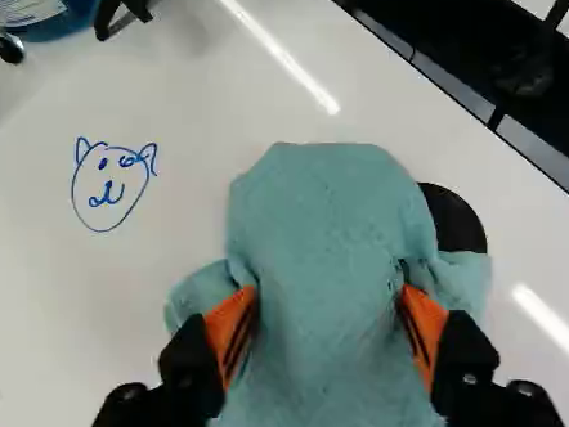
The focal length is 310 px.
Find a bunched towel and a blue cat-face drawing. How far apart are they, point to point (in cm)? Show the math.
Bunched towel: pixel (328, 221), depth ≈ 18.3 cm
Blue cat-face drawing: pixel (111, 188), depth ≈ 25.4 cm
Gap in the image plane ≈ 18.3 cm
Depth gap = 25.4 - 18.3 = 7.1 cm
Distance = √(gap in the image plane² + depth gap²) = √(18.3² + 7.1²) = 19.6 cm
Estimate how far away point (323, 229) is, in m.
0.182
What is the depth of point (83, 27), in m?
0.294
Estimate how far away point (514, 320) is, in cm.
19.3
